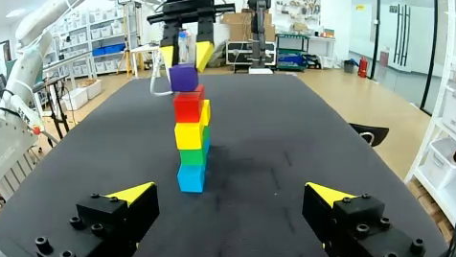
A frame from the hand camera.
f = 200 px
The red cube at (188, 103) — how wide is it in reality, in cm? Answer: From the image, the width of the red cube at (188, 103) is estimated at 3.5 cm.
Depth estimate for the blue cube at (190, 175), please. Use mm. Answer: The blue cube at (190, 175) lies at roughly 247 mm from the camera.
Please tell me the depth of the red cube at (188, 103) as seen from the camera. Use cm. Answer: The red cube at (188, 103) sits 23.5 cm from the camera.
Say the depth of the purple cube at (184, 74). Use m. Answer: Measured from the camera, the purple cube at (184, 74) is 0.235 m away.
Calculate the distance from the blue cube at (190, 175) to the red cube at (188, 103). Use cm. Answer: The blue cube at (190, 175) and the red cube at (188, 103) are 9.2 cm apart.
